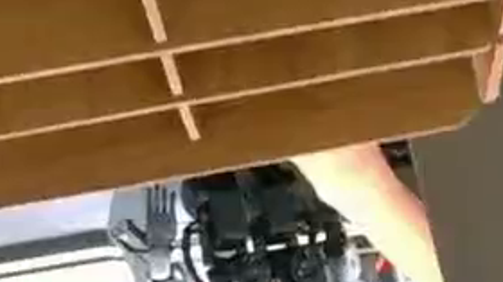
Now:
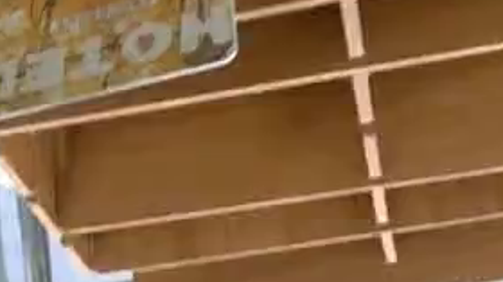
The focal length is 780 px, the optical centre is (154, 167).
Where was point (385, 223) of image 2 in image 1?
[180, 94]
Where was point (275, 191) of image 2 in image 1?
[64, 56]
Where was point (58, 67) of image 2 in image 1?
out of view
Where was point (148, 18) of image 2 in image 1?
out of view
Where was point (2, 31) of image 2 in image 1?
out of view
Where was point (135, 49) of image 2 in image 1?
out of view
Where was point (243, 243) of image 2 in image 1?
[43, 116]
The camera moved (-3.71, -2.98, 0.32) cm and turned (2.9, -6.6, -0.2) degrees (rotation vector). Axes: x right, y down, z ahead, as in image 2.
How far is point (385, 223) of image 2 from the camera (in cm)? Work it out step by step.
Same point in image 1: (180, 94)
Lens distortion: small
With the camera's turn undone = (180, 94) rotated by (-2.9, 6.6, 0.2) degrees = (271, 133)
Disparity in x = 271 - 385 = -114 px
Pixels from centre = 271 - 154 = 117 px
Depth = (focal length * move right - pixels from centre * move ahead) / disparity = (780 * (-3.71) - 117 * 0.32) / (-114) = (-2893.8 - 37.44) / (-114) = -2931.24 / (-114) = 25.7 cm
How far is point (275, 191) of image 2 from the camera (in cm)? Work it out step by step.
Same point in image 1: (64, 56)
Lens distortion: small
With the camera's turn undone = (64, 56) rotated by (-2.9, 6.6, 0.2) degrees = (155, 97)
Disparity in x = 155 - 275 = -120 px
Pixels from centre = 155 - 154 = 1 px
Depth = (focal length * move right - pixels from centre * move ahead) / disparity = (780 * (-3.71) - 1 * 0.32) / (-120) = (-2893.8 - 0.32) / (-120) = -2894.12 / (-120) = 24.1 cm
